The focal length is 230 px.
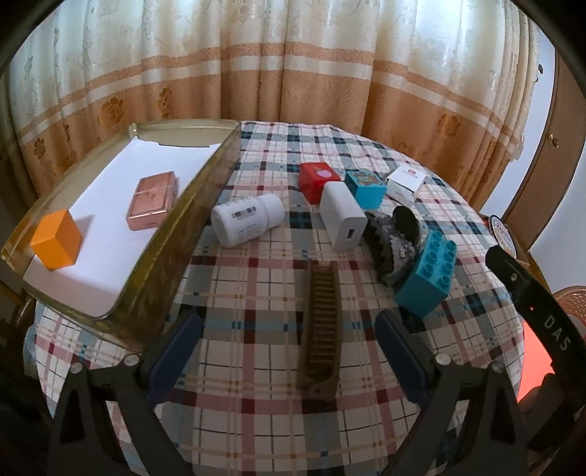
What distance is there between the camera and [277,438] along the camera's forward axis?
0.301ft

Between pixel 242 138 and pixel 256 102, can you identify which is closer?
pixel 242 138

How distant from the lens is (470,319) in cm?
14.4

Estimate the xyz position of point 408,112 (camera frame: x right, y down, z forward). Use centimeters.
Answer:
(33.2, -37.7, 45.7)

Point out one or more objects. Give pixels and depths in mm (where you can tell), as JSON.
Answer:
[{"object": "comb", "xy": [322, 330], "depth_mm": 129}, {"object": "tabletop", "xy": [256, 421], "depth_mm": 98}, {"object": "pink box", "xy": [154, 199], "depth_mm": 176}, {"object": "orange cube", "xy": [57, 239]}]

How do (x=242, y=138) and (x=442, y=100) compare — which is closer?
(x=242, y=138)

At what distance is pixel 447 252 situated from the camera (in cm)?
14.6

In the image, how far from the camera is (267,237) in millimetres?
197

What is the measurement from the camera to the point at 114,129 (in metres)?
0.400

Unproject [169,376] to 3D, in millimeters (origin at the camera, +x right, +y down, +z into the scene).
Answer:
(-45, 48, 67)

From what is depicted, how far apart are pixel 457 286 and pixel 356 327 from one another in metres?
0.122

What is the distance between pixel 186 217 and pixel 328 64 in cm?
43.7

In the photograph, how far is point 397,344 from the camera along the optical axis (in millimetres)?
80

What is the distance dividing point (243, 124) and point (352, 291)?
1.190 feet

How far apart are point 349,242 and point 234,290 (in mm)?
103

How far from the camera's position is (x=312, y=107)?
0.410 meters

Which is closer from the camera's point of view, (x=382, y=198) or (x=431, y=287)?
(x=431, y=287)

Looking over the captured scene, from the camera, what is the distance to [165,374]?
0.066 meters
